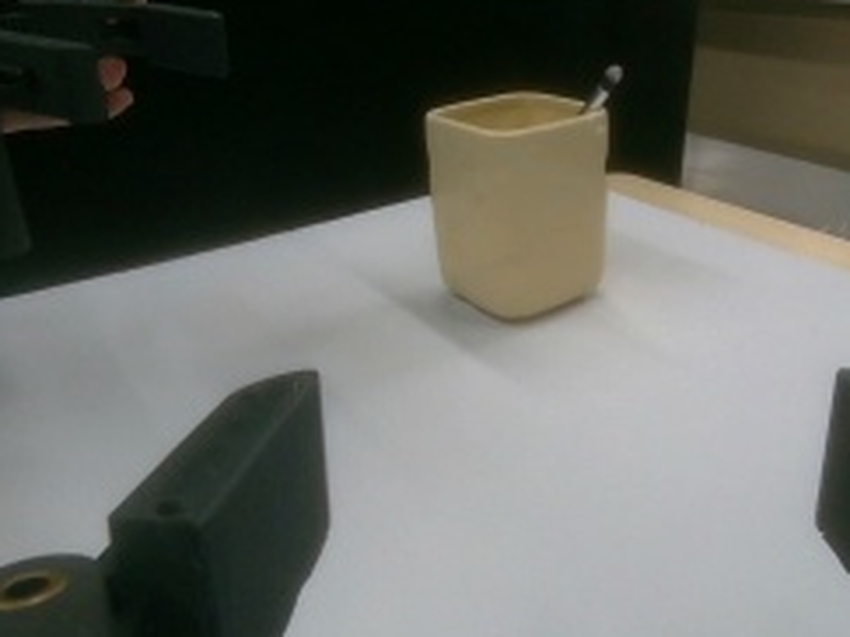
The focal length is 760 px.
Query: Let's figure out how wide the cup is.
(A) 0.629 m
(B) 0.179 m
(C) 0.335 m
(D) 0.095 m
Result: (D) 0.095 m
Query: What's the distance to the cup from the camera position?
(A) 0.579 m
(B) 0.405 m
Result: (B) 0.405 m
